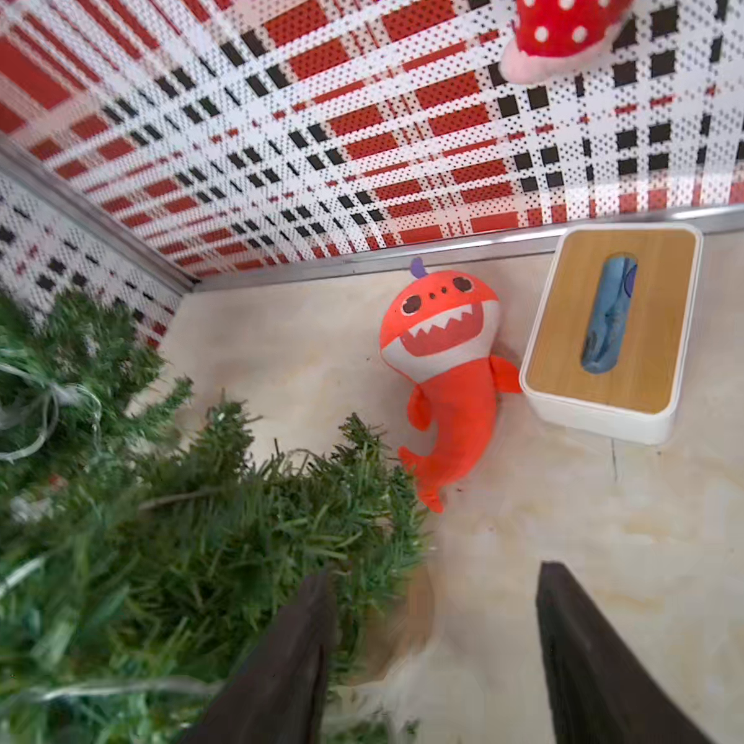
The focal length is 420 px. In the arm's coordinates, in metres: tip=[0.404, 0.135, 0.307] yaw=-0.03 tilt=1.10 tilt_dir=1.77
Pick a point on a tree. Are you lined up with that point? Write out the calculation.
Tree: pixel (154, 547)
Spot straight below the gripper: (587, 647)
Offset right in the picture ≈ -0.137 m
Offset up in the picture ≈ 0.025 m
Picture right, in the arm's axes = (cos(yaw), sin(yaw)) = (cos(-0.03), sin(-0.03)) = (1.000, -0.030)
Picture up, in the arm's axes = (-sin(yaw), cos(yaw)) = (0.030, 1.000)
Move = offset right * picture right + offset up * picture up = -0.137 * (1.000, -0.030) + 0.025 * (0.030, 1.000) = (-0.136, 0.029) m
New position = tip + move = (0.404, 0.135) + (-0.136, 0.029) = (0.268, 0.164) m
Distance to move = sqrt((-0.136)^2 + 0.029^2) = 0.139 m
Lined up (within 0.02 m)? 0.139 >= 0.02, so no
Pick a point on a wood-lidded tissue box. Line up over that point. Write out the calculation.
Wood-lidded tissue box: pixel (611, 335)
Spot straight below the gripper: (587, 647)
Offset right in the picture ≈ 0.067 m
Offset up in the picture ≈ 0.208 m
Picture right, in the arm's axes = (cos(yaw), sin(yaw)) = (cos(-0.03), sin(-0.03)) = (1.000, -0.030)
Picture up, in the arm's axes = (-sin(yaw), cos(yaw)) = (0.030, 1.000)
Move = offset right * picture right + offset up * picture up = 0.067 * (1.000, -0.030) + 0.208 * (0.030, 1.000) = (0.073, 0.206) m
New position = tip + move = (0.404, 0.135) + (0.073, 0.206) = (0.477, 0.341) m
Distance to move = sqrt(0.073^2 + 0.206^2) = 0.219 m
Lined up before the move (within 0.02 m)? 0.219 >= 0.02, so no
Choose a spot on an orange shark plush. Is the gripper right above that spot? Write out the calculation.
Orange shark plush: pixel (444, 367)
Spot straight below the gripper: (587, 647)
Offset right in the picture ≈ -0.080 m
Offset up in the picture ≈ 0.206 m
Picture right, in the arm's axes = (cos(yaw), sin(yaw)) = (cos(-0.03), sin(-0.03)) = (1.000, -0.030)
Picture up, in the arm's axes = (-sin(yaw), cos(yaw)) = (0.030, 1.000)
Move = offset right * picture right + offset up * picture up = -0.080 * (1.000, -0.030) + 0.206 * (0.030, 1.000) = (-0.074, 0.208) m
New position = tip + move = (0.404, 0.135) + (-0.074, 0.208) = (0.330, 0.343) m
Distance to move = sqrt((-0.074)^2 + 0.208^2) = 0.221 m
Lined up (within 0.02 m)? 0.221 >= 0.02, so no
